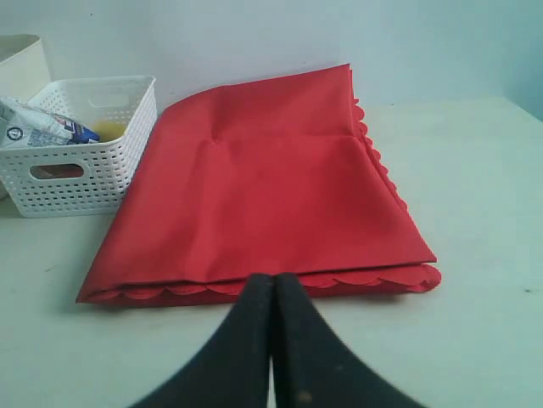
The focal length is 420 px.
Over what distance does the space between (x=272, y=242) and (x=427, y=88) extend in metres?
0.442

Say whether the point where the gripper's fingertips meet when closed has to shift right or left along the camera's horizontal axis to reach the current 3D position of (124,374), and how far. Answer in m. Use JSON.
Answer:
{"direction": "left", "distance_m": 0.104}

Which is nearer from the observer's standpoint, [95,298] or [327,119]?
[95,298]

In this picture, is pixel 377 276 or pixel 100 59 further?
pixel 100 59

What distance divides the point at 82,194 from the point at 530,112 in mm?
712

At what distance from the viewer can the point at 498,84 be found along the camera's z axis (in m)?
0.688

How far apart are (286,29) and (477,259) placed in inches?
16.28

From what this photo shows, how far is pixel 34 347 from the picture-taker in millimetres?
321

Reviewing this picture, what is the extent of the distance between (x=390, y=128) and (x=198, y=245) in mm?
368

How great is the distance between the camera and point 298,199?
0.456 m

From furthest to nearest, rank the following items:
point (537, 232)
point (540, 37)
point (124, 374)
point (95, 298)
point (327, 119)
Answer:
point (540, 37) > point (327, 119) > point (537, 232) > point (95, 298) > point (124, 374)

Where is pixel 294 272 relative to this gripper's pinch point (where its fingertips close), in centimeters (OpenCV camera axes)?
(2.0, 3.8, 23.2)

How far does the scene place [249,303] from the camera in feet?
0.315

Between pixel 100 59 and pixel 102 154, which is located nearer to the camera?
pixel 102 154

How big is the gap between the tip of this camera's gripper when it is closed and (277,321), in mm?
25

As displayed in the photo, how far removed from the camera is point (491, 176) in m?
0.503

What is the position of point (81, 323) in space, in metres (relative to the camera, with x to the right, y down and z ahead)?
(-0.151, 0.109, 0.338)

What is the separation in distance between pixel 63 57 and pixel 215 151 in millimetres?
291

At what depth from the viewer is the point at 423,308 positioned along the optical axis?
34.1 centimetres

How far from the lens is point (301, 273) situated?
35.3 cm

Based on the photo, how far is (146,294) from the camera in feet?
1.104

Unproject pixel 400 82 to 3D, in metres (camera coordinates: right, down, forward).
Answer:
(0.209, -0.169, 0.676)

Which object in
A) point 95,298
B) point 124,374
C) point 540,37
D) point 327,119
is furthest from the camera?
point 540,37

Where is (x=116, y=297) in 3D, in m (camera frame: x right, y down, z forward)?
(-0.124, 0.090, 0.343)

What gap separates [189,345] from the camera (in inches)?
12.46

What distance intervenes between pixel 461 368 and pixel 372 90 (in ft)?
1.574

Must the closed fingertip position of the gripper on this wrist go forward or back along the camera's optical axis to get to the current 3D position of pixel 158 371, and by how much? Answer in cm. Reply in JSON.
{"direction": "forward", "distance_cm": 18.0}
